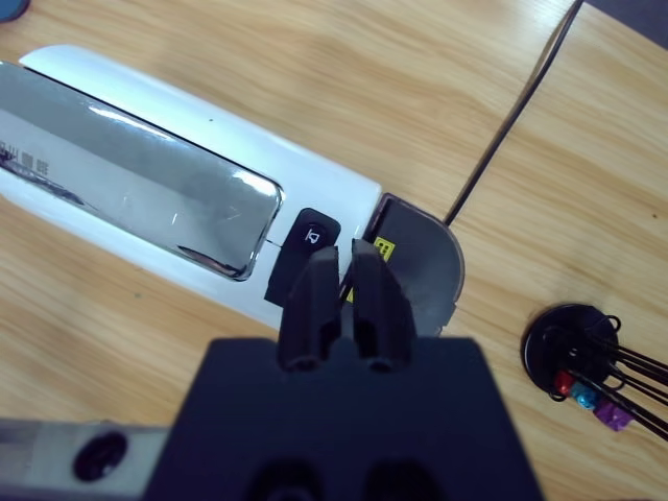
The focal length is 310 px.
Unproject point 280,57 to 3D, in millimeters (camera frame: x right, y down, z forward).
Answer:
(-70, -232, 345)

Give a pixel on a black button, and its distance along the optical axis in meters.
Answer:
(314, 235), 0.139 meters

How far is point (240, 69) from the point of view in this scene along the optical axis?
1.140 ft

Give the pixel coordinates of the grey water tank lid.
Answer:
[423,266]

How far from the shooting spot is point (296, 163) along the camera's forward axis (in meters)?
0.151

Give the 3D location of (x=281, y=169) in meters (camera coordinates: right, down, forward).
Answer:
(-0.029, -0.045, 0.146)

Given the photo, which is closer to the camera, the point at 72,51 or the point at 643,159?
the point at 72,51

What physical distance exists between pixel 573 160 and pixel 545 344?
0.212 m

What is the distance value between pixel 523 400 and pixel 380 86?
404 mm

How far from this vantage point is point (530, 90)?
1.110 ft

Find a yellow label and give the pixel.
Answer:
[381,249]

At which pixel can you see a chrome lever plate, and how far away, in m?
(126, 177), 0.141 m

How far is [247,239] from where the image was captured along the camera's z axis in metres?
0.141

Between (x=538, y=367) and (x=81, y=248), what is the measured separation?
559 millimetres

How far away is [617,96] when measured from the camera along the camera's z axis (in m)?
0.337

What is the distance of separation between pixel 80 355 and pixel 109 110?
14.70 inches

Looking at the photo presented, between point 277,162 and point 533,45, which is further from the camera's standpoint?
point 533,45

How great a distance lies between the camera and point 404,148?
1.148 feet

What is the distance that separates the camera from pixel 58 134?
0.460 ft

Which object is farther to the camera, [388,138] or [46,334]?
[46,334]

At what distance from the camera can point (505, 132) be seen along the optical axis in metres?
0.342

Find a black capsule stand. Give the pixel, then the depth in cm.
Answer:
[579,360], 34.1 cm
